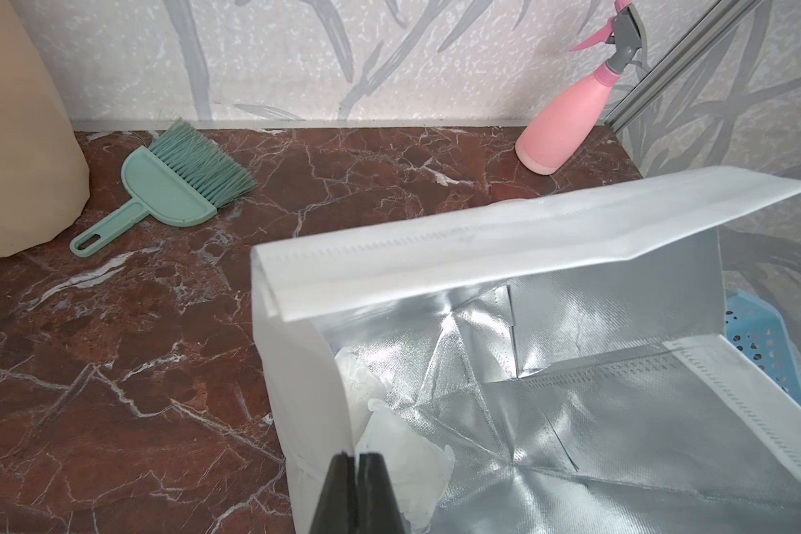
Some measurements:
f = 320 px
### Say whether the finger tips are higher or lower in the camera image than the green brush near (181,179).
lower

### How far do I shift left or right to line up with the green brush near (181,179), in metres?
left by 0.210 m

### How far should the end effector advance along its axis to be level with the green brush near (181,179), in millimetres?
336 mm

